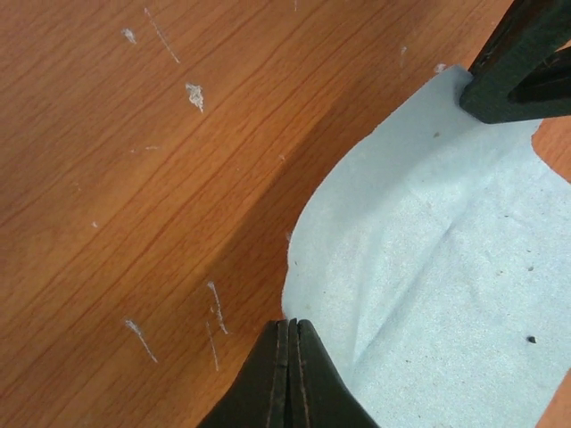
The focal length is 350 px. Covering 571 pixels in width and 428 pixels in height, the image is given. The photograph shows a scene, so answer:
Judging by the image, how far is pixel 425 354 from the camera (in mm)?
137

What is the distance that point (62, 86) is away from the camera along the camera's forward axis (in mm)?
139

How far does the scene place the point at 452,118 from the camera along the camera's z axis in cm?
12.9

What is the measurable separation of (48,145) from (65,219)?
3.1 cm

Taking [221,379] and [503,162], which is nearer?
[221,379]

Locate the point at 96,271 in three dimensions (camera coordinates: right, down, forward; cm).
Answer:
(-7.0, 2.1, 13.0)

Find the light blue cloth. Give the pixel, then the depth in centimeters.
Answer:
(428,267), 14.2 centimeters

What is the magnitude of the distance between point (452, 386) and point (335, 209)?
84 mm

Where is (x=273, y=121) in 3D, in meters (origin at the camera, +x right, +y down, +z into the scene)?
(-0.004, -0.039, 0.146)

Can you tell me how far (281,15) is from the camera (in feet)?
0.504

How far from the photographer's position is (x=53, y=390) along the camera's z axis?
0.403ft

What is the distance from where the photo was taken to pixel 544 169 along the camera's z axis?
15.4 centimetres

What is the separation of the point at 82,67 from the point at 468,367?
0.198 m

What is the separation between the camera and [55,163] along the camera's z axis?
135mm

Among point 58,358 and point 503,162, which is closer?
point 58,358

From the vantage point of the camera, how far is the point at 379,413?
132mm

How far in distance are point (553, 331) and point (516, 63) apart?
11.3 centimetres
